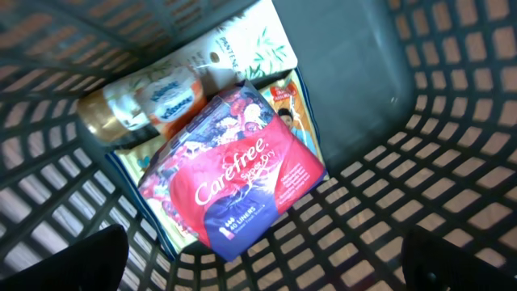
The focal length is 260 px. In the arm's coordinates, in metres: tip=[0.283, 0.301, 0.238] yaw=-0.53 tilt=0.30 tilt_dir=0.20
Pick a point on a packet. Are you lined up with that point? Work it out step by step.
Packet: at (234, 170)
Spot straight below the gripper: (223, 147)
Error right in the picture ~ 0.008 m
Error up in the picture ~ -0.020 m
Picture right, in the arm's axes = (cos(yaw), sin(yaw)) = (cos(-0.53), sin(-0.53)) = (0.863, -0.506)
Picture up, in the arm's axes = (-sin(yaw), cos(yaw)) = (0.506, 0.863)
Move = error right * picture right + error up * picture up = 0.008 * (0.863, -0.506) + (-0.020) * (0.506, 0.863) = (-0.003, -0.021) m
New position = tip + move = (0.283, 0.301) + (-0.003, -0.021) = (0.280, 0.280) m
Length of the move = sqrt((-0.003)**2 + (-0.021)**2) = 0.021 m
Lined up (within 0.02 m)? 0.021 >= 0.02, so no
